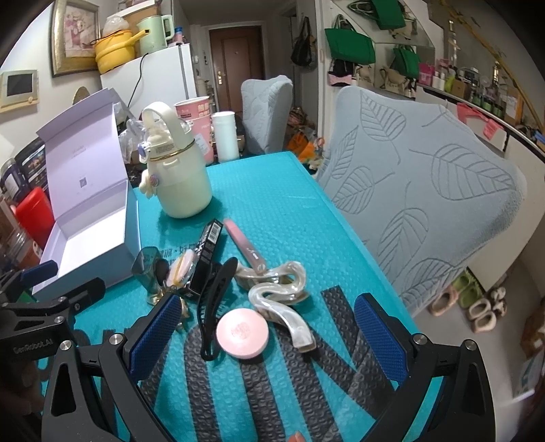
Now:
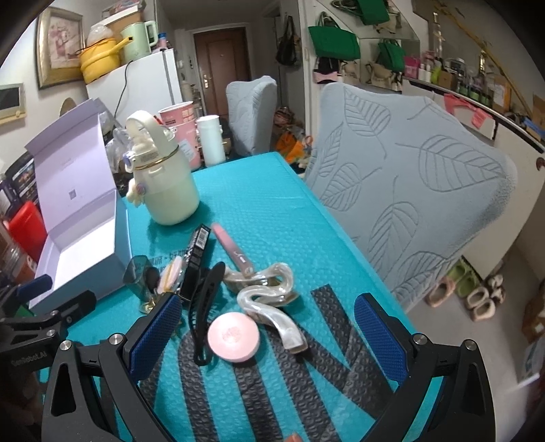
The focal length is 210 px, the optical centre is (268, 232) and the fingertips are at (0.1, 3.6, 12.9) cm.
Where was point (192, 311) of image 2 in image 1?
[201, 305]
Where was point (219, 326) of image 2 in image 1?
[228, 321]
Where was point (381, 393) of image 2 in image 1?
[385, 395]
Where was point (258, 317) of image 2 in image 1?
[268, 314]
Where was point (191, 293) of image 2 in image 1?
[201, 287]
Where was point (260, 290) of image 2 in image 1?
[271, 287]
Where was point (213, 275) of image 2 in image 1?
[225, 270]
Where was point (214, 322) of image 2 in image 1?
[223, 317]
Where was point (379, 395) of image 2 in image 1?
[382, 397]
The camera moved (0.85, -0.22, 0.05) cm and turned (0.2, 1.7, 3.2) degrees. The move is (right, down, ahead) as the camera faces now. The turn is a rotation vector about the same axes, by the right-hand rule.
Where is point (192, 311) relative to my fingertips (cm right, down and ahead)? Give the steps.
In image 1: (201, 305)
Lens distortion: too large to triangulate
Depth by eye: about 20.3 cm
Right of the camera: about -8.1 cm
Down from the camera: about 8.5 cm
Offset = (right, down, depth) - fingertips = (-8.1, 8.5, 20.3) - (0.1, 3.6, 12.9) = (-8.2, 4.9, 7.4) cm
Between the fingers? no
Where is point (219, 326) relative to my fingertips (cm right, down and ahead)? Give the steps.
In image 1: (228, 321)
Lens distortion: small
With the camera's turn undone = (228, 321) rotated by (-0.2, -1.7, -3.2) degrees = (227, 325)
Parallax in x = 227 - 219 = 8 px, too small to triangulate
Depth by eye: about 18.5 cm
Right of the camera: about -4.7 cm
Down from the camera: about 9.1 cm
Offset = (right, down, depth) - fingertips = (-4.7, 9.1, 18.5) - (0.1, 3.6, 12.9) = (-4.8, 5.5, 5.6) cm
Between the fingers? no
